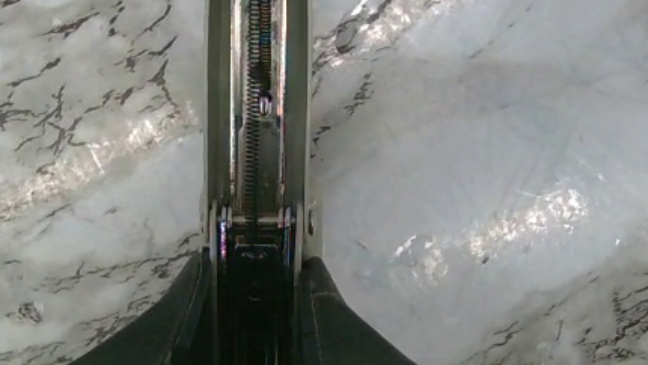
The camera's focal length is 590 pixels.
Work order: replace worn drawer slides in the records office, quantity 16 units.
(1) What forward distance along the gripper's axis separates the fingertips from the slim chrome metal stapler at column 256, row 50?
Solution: 2.1cm.
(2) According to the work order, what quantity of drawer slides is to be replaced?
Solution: 16 units
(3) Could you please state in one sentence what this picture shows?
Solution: The picture shows what appears to be an open metal stapler with a visible spring, positioned between dark gripper fingers above a white and grey marble-patterned surface.
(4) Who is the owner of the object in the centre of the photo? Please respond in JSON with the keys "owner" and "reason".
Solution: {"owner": null, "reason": "The owner cannot be determined from the photo."}
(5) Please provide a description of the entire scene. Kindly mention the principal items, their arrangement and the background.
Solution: A long, narrow metal object resembling an open stapler, with a coiled spring along its channel, extends from the top of the view towards the bottom centre. Dark gripper fingers are visible at the bottom edge, on either side of its lower end. The background is a glossy, marble-patterned surface in white and grey with dark veins and bright reflections.
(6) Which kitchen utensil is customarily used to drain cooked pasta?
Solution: A colander
